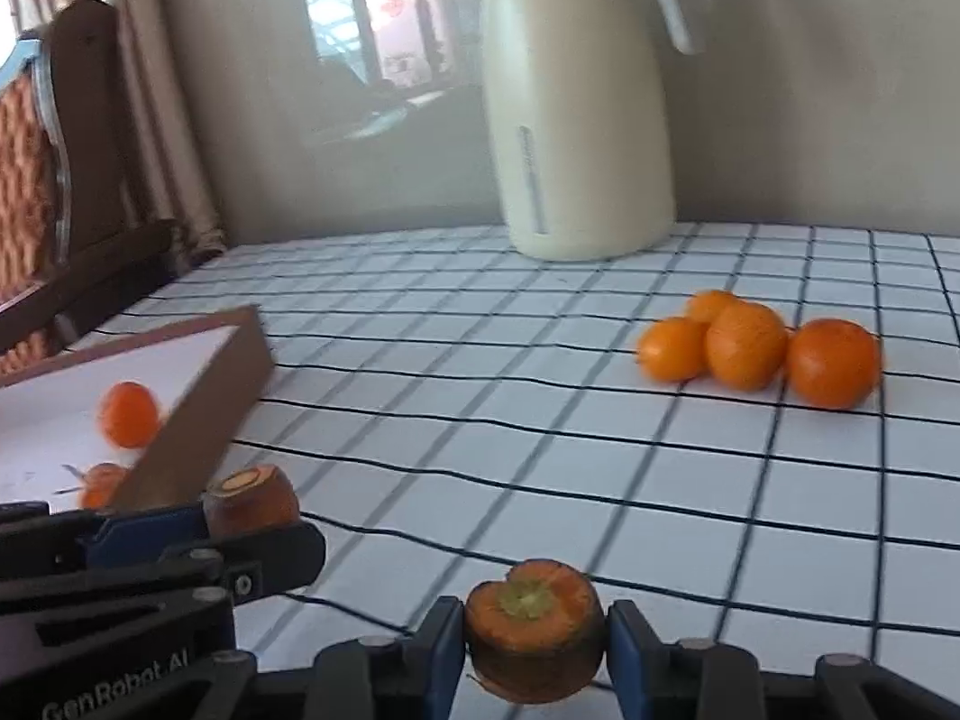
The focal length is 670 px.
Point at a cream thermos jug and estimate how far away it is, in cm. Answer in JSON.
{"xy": [570, 60], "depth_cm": 39.5}
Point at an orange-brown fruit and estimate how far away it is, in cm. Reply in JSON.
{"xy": [835, 362], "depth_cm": 25.6}
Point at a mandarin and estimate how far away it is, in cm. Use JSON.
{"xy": [670, 349], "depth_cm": 30.2}
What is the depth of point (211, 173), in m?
0.757
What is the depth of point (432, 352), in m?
0.386
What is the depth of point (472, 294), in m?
0.456
